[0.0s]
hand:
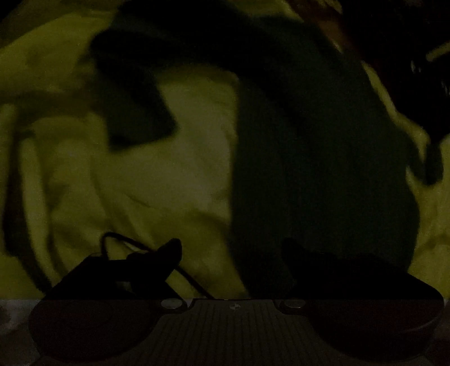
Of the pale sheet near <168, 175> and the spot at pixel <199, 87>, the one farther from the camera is the spot at pixel <199, 87>.
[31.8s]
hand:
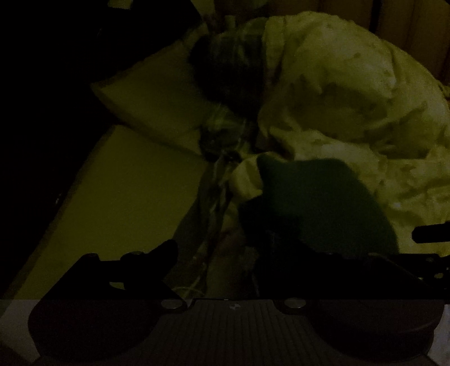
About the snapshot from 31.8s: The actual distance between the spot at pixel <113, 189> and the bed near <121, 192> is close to 2.1 cm.
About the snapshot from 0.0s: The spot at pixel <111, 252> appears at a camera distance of 15.1 cm.
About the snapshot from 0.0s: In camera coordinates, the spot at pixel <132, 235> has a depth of 15.6 cm.
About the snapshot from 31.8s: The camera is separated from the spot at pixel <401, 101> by 32.2 cm.
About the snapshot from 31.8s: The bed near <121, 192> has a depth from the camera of 40.2 cm.
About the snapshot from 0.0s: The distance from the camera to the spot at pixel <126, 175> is 16.3 cm.
